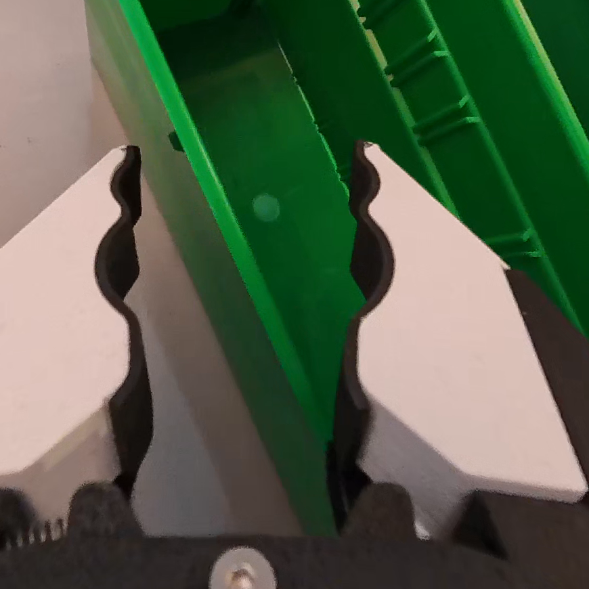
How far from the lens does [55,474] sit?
66 mm

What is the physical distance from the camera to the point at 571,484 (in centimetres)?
6.8

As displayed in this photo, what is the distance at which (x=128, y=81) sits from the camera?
0.136m

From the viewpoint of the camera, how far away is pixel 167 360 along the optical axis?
207mm

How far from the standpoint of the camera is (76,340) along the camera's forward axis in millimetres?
78

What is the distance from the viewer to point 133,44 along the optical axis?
10.8 centimetres

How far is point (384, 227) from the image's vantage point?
102 millimetres

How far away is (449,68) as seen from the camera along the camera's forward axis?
16.3 cm

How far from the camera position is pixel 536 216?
16.6 centimetres
